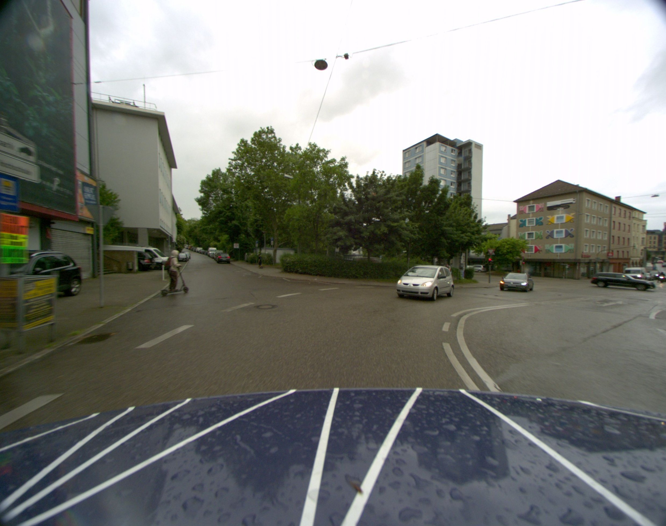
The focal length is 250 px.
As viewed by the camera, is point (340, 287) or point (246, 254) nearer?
point (340, 287)

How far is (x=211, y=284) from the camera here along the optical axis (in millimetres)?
14605

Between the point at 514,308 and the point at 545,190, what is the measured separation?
54181mm

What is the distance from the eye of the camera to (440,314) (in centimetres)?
810

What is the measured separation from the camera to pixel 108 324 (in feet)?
21.9

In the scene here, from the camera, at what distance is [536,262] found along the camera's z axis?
49.2 meters

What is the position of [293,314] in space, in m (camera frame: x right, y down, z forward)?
(-1.21, 1.59, 7.54)

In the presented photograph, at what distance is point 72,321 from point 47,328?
2690 millimetres

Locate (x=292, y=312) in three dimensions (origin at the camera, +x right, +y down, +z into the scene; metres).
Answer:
(-1.28, 1.59, 7.82)

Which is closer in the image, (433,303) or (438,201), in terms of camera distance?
(433,303)

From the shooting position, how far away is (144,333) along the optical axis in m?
5.88

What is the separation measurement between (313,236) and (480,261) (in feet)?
166

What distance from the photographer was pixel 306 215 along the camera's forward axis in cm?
1947

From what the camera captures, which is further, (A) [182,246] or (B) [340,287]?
(A) [182,246]

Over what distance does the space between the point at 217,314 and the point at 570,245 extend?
197ft

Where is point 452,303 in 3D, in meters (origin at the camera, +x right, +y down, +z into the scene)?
(5.21, 1.78, 10.58)

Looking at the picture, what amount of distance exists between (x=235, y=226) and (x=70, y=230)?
96.2 feet

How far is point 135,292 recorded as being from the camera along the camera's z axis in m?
11.8

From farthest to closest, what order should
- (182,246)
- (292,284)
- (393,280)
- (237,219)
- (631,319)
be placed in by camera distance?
(182,246)
(237,219)
(393,280)
(292,284)
(631,319)

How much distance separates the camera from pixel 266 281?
16.8 metres

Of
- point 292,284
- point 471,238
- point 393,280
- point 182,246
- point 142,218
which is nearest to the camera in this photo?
point 292,284

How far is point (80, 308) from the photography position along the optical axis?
8.29 metres

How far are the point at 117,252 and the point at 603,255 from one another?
77.6m
